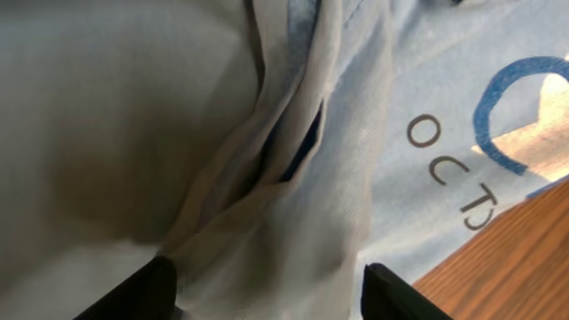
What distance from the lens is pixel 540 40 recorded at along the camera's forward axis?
0.150 m

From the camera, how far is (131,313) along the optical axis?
0.222 feet

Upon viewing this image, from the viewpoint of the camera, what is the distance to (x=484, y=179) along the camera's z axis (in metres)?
0.147

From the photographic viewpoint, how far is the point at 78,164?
0.389ft

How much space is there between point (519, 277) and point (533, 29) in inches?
4.71

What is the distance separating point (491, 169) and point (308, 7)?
10.0cm

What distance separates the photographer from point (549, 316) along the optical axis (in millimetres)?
196

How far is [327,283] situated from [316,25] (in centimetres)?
8.2

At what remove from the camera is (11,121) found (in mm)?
111

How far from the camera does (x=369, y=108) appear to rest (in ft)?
0.397

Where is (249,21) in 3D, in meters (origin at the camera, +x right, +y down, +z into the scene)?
(-0.012, -0.046, 0.117)

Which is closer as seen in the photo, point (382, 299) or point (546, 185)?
point (382, 299)

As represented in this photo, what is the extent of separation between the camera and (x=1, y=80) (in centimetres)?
10.8

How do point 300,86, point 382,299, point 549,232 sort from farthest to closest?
1. point 549,232
2. point 300,86
3. point 382,299

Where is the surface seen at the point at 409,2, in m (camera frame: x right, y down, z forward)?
(0.044, -0.055, 0.125)

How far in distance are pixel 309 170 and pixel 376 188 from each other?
4.2 centimetres

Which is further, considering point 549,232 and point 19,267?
point 549,232

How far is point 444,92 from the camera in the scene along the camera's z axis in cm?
14.5

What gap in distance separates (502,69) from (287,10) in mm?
96

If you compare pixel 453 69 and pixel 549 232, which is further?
pixel 549 232

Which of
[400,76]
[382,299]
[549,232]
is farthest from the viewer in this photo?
[549,232]

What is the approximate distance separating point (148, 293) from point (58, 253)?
0.229ft

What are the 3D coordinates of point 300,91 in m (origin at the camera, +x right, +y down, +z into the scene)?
(0.005, -0.022, 0.113)
